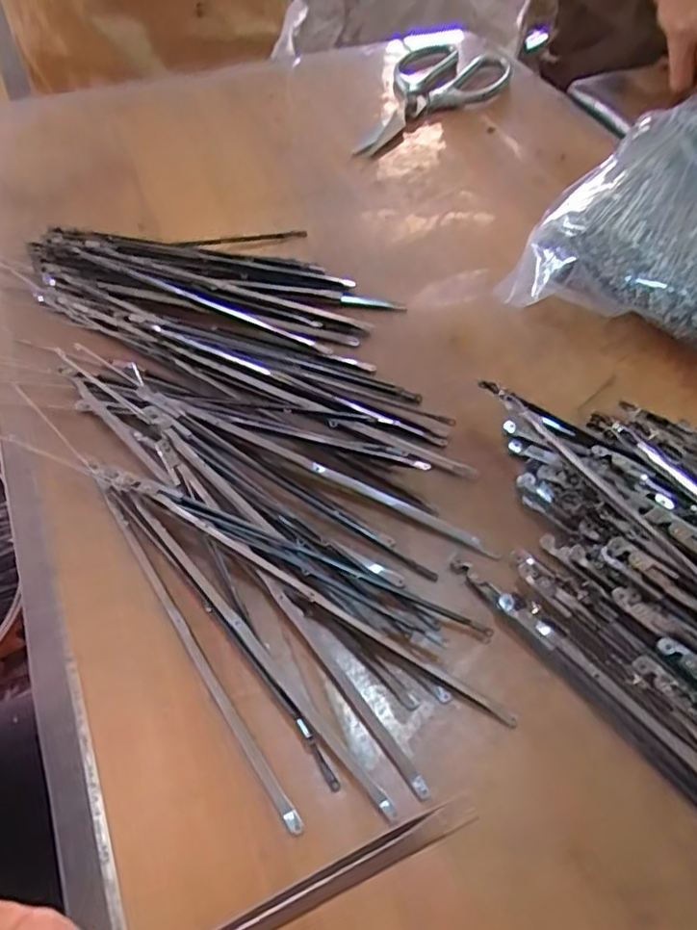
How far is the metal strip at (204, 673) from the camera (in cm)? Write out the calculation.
Edge pixels: (102, 487), (300, 834)
Real size across the line of sight: about 16.5 cm
Apparent size = sqrt((300 - 102)^2 + (834 - 487)^2) = 400 px
Focal length: about 640 px
Distance from the camera = focal length * real size / apparent size = 640 * 16.5 / 400 = 26.4 cm
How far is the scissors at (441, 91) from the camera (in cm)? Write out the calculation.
Edge pixels: (352, 154), (511, 74)
Real size across the line of sight: about 15.1 cm
Apparent size = sqrt((511 - 352)^2 + (154 - 74)^2) = 178 px
Distance from the camera = focal length * real size / apparent size = 640 * 15.1 / 178 = 54.3 cm
